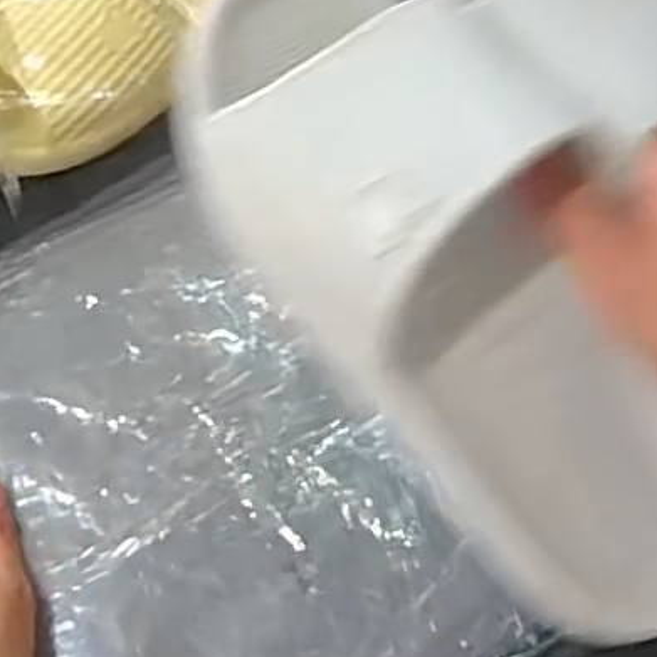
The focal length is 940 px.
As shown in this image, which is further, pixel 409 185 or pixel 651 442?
pixel 651 442

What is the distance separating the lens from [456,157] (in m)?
0.307

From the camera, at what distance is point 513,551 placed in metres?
0.320

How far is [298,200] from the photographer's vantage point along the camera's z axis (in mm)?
306

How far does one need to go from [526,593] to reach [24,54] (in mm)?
383

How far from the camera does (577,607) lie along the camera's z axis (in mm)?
320

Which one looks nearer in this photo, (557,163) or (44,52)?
(557,163)

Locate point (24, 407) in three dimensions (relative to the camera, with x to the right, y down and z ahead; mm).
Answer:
(-151, 39, 458)

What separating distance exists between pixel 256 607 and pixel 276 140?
214 millimetres

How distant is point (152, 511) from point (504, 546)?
0.600 feet

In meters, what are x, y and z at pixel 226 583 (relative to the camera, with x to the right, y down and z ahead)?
(-0.046, 0.115, 0.418)

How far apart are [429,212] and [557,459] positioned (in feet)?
0.334

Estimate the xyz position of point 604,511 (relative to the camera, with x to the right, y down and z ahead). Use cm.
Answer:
(9.5, 6.4, 32.9)

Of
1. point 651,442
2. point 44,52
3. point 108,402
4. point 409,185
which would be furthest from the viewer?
point 44,52

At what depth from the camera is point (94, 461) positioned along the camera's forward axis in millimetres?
446

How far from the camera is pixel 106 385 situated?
1.528 ft

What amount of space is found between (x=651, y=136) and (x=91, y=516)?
28.8cm

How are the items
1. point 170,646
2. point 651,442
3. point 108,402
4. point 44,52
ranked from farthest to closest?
point 44,52, point 108,402, point 170,646, point 651,442

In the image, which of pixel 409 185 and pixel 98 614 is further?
pixel 98 614

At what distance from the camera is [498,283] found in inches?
13.24

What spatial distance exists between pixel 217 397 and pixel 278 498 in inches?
2.38

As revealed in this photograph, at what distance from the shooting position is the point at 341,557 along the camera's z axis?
42.4 centimetres

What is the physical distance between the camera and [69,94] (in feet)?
1.670
